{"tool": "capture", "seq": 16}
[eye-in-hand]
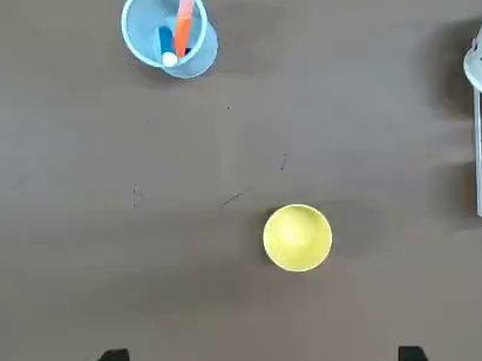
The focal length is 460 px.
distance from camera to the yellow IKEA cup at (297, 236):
553 mm
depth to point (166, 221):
602 mm
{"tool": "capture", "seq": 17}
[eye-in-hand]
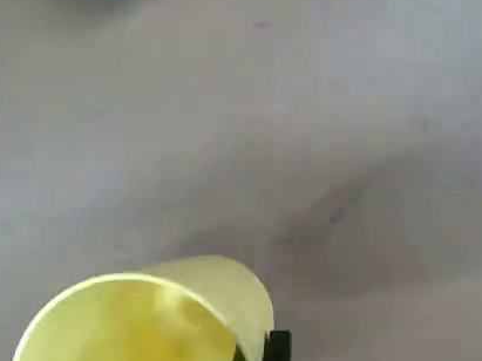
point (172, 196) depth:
272 mm
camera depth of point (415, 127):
232 mm
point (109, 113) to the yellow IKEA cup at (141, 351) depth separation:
82 mm
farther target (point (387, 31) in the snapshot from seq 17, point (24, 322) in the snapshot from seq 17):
Point (24, 322) in the snapshot from seq 17
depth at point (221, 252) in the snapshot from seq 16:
596 mm
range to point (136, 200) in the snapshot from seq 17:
278 mm
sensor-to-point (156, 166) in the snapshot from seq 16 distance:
599 mm
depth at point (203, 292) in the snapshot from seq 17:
137 mm
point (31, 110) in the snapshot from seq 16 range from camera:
615 mm
